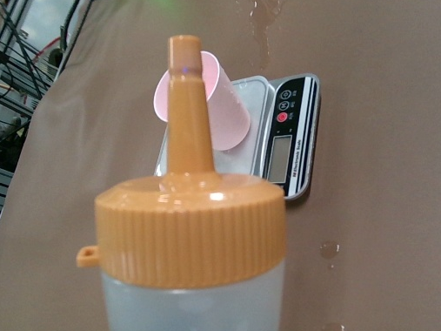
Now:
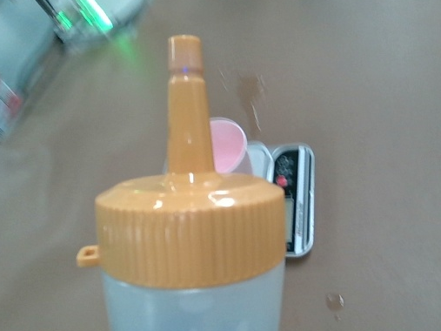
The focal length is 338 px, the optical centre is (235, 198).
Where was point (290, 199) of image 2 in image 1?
[289, 136]
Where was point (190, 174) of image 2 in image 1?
moved
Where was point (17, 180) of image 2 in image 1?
[58, 131]
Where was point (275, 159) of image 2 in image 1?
[277, 93]
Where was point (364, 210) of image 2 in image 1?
[374, 146]
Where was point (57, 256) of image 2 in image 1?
[86, 200]
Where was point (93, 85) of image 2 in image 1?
[118, 30]
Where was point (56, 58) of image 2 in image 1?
[89, 6]
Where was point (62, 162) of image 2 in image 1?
[91, 111]
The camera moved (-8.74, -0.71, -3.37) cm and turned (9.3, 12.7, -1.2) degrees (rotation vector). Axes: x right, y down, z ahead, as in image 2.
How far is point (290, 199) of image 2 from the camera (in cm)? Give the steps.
In image 1: (289, 136)
Lens distortion: small
Corrected for the turn = (289, 136) rotated by (-9.3, -12.7, 1.2) degrees = (214, 192)
Disparity in x = 214 - 290 = -76 px
Pixels from centre = 214 - 235 = -21 px
Depth = (focal length × move right - pixels from centre × move ahead) / disparity = (338 × (-8.74) - (-21) × (-3.37)) / (-76) = (-2954.12 - 70.77) / (-76) = -3024.89 / (-76) = 39.8 cm
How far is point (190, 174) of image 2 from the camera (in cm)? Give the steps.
In image 1: it moved, so can't triangulate
Estimated depth ≈ 7.7 cm
